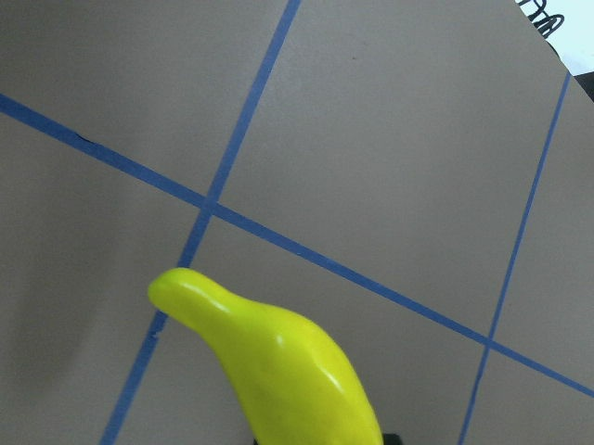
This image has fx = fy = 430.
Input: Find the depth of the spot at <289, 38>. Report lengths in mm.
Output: 366 millimetres
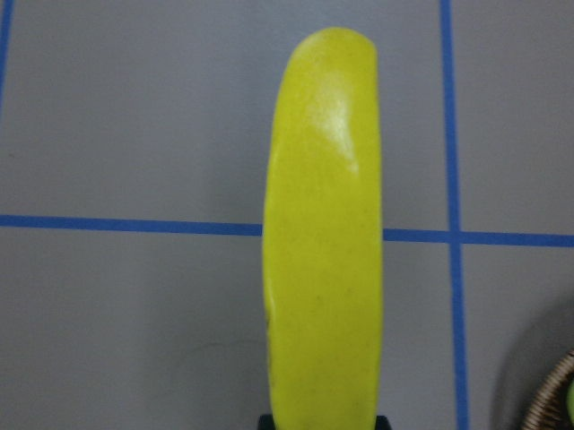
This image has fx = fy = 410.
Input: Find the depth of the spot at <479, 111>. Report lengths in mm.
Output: 358 millimetres
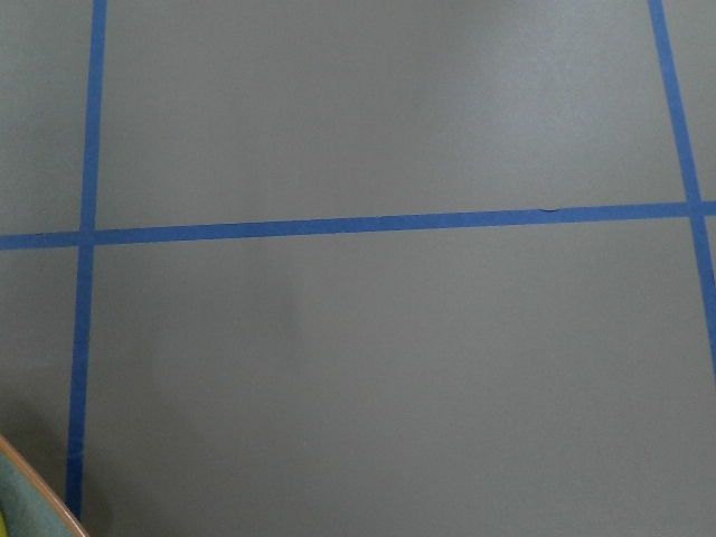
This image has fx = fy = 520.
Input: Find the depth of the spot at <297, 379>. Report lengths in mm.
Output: 325 millimetres
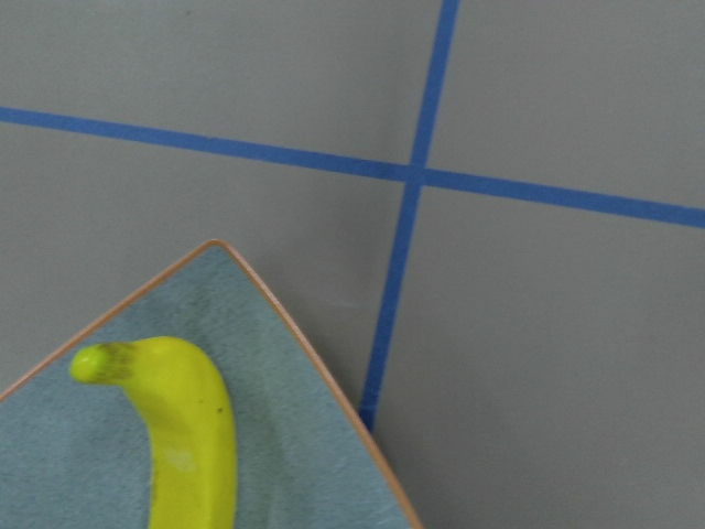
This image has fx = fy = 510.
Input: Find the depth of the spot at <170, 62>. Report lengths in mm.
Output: 334 millimetres
